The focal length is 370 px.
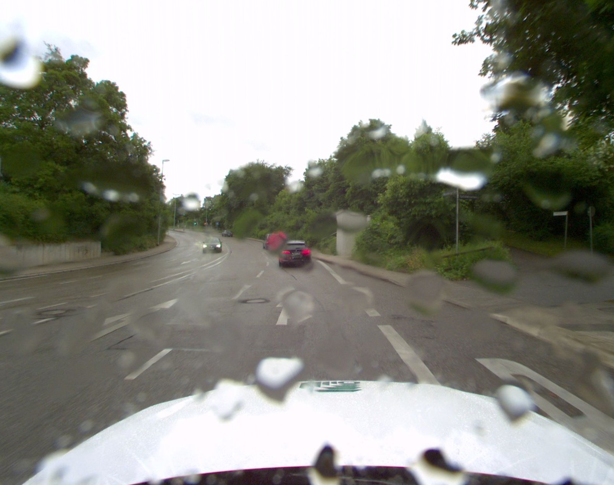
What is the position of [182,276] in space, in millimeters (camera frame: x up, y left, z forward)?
(-1467, 5342, 16407)

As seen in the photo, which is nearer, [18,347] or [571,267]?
[18,347]

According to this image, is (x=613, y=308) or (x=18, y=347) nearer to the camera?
(x=18, y=347)

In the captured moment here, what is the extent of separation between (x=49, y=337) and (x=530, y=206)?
24512 mm

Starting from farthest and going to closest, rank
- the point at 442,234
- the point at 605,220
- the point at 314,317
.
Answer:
the point at 605,220 → the point at 442,234 → the point at 314,317

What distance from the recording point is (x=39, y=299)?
10516 millimetres

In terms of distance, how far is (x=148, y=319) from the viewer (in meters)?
7.60

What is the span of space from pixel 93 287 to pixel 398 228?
13976mm

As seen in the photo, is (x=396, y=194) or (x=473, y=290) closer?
(x=473, y=290)

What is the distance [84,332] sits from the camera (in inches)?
256

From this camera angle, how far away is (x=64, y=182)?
24.6 m

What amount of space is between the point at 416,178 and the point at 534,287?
26.6 feet

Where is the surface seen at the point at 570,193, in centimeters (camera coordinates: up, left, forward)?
(326, -1776, 2398)

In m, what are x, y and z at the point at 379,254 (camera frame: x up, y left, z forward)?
(-0.69, -4.26, 21.11)

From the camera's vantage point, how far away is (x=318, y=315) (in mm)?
7743

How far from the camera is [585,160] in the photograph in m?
18.3

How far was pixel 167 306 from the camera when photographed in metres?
9.04

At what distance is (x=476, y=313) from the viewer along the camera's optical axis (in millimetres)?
7826

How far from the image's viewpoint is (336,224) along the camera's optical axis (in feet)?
107

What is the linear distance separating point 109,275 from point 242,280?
712 cm

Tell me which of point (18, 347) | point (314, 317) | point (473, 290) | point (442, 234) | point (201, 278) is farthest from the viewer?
point (442, 234)

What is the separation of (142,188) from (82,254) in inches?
247

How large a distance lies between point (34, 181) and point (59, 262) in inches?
196
